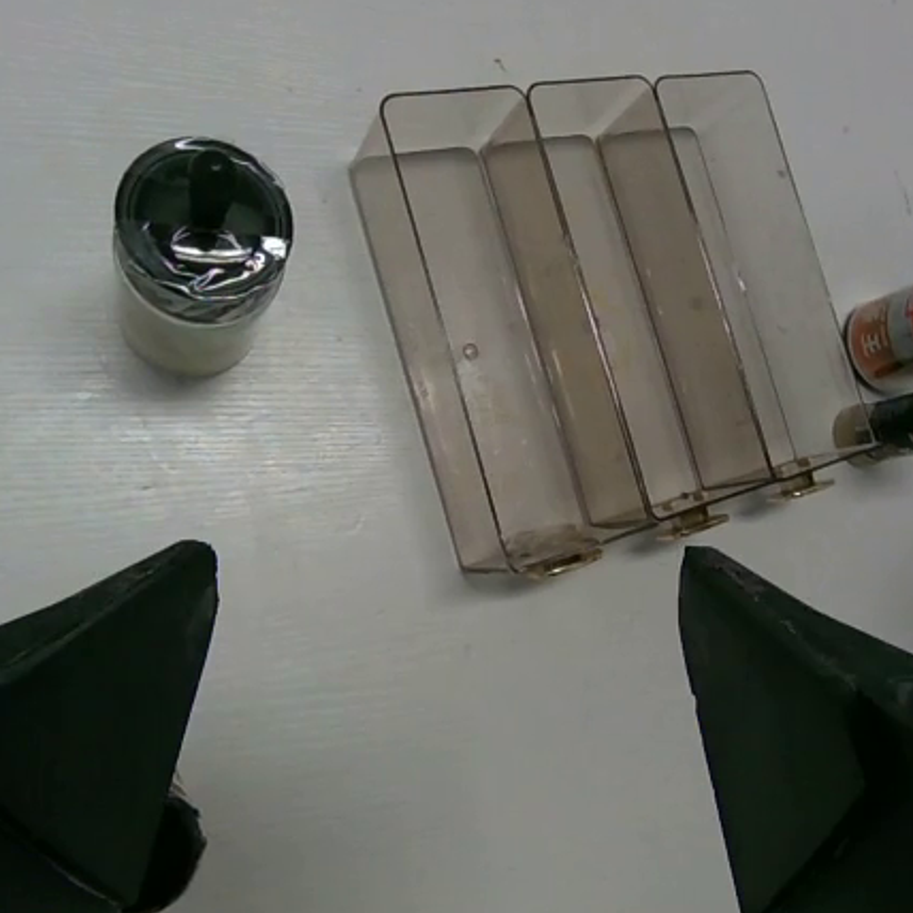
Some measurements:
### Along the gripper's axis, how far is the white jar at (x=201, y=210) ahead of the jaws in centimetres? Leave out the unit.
17.2

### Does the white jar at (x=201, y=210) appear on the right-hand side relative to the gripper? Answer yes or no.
No

